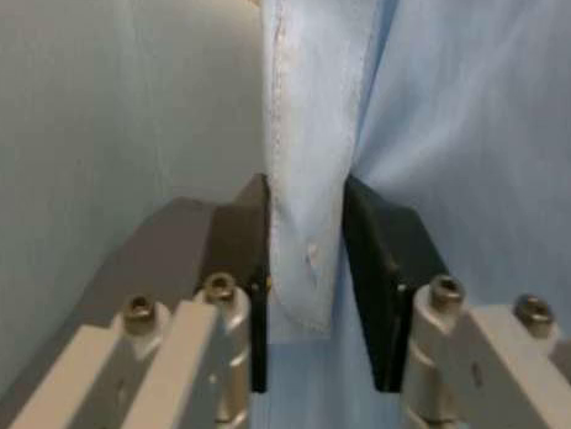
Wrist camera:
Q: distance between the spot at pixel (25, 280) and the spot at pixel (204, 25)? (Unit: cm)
about 35.4 cm
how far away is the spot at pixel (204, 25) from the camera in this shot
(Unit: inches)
about 23.1 in
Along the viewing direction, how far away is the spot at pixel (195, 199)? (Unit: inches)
about 28.0 in
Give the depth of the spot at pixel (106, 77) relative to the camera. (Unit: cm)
about 57.2 cm
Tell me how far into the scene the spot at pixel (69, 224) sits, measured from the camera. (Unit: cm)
about 53.3 cm
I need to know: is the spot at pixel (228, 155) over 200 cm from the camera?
no
